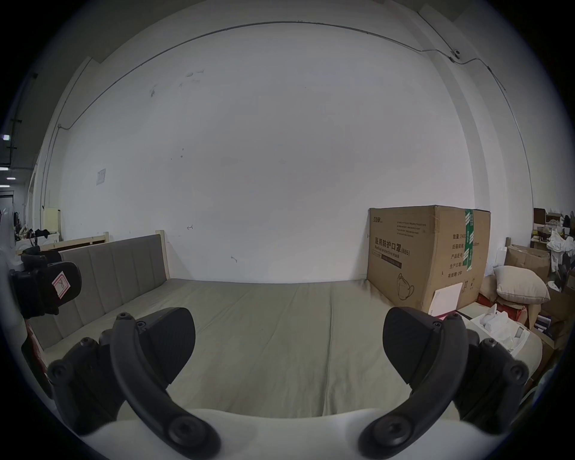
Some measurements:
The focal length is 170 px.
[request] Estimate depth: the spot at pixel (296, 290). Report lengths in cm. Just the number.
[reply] 97.7
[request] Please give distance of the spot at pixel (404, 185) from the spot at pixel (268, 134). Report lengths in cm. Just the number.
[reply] 105.5
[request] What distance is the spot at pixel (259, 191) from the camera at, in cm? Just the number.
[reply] 107.7
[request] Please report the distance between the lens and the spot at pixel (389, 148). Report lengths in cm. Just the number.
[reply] 102.8
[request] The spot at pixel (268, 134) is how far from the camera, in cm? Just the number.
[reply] 104.2
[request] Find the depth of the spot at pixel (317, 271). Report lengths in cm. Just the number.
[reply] 111.4
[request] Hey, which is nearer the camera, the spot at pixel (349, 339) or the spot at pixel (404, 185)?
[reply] spot at pixel (349, 339)
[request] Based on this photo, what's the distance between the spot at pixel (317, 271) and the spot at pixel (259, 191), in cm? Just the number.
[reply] 66.1
